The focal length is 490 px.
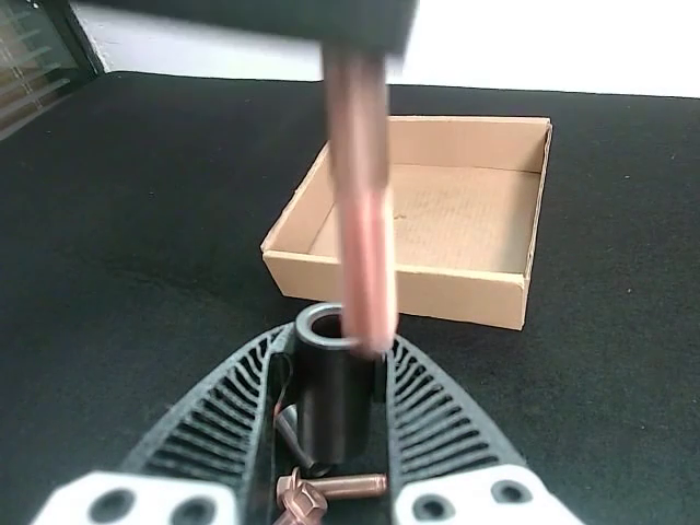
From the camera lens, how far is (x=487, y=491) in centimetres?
7.4

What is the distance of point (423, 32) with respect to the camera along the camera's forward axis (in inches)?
18.05

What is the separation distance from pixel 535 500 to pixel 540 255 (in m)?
0.260

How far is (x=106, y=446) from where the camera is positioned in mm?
276

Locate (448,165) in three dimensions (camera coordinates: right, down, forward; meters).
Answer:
(0.070, -0.077, 0.390)

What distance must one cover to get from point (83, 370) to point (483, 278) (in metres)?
0.258

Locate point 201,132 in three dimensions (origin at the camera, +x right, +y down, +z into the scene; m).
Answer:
(-0.166, -0.136, 0.517)

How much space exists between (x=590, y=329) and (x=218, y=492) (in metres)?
0.247

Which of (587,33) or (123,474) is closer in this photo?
(123,474)

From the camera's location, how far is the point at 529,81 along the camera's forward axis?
1.483 ft

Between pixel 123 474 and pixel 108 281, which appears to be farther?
pixel 108 281

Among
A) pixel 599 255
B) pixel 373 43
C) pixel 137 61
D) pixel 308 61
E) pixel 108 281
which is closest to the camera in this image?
pixel 373 43

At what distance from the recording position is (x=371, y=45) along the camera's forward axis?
74 millimetres

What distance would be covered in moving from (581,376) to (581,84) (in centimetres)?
29.4

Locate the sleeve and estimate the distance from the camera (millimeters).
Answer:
(328,399), 120 millimeters

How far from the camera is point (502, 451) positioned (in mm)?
85

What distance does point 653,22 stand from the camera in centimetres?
37.9

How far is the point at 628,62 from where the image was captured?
0.408 metres
